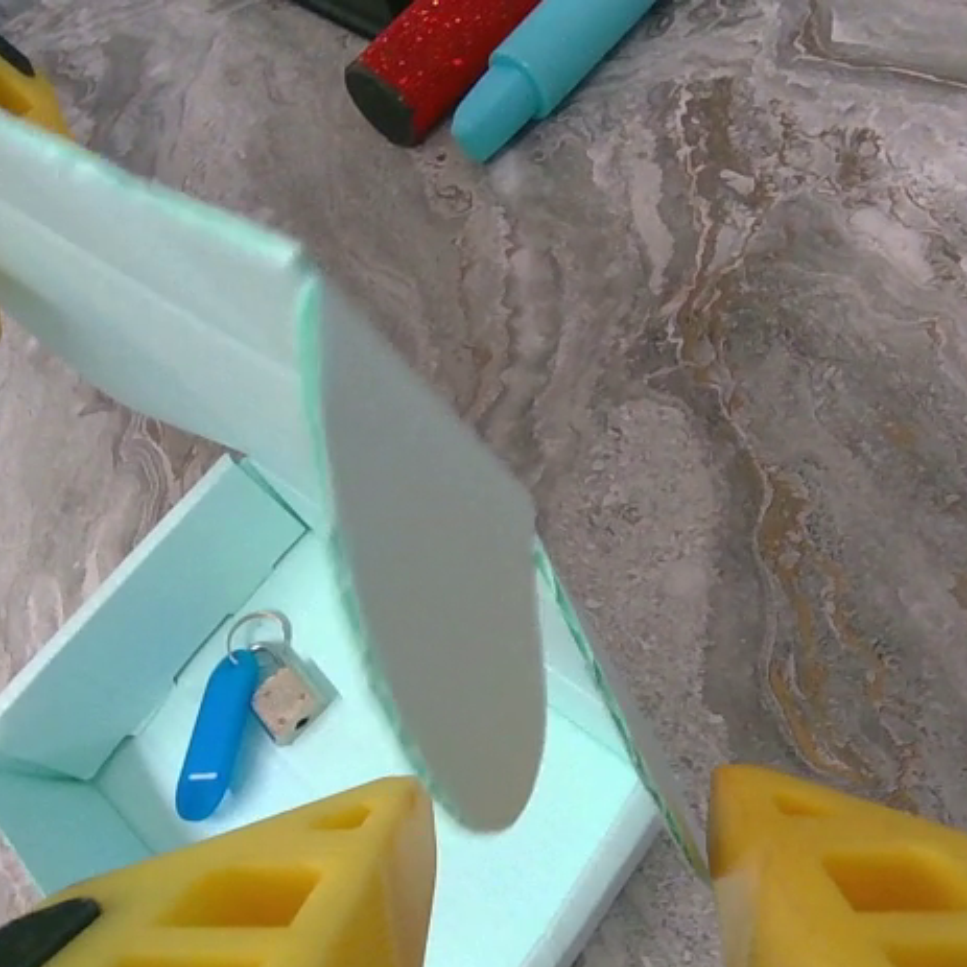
Would the blue key fob survive a crop that discards everything to the left of the gripper? Answer: no
Looking through the wrist camera, on which side of the gripper would you find the blue key fob: right or left? Answer: left
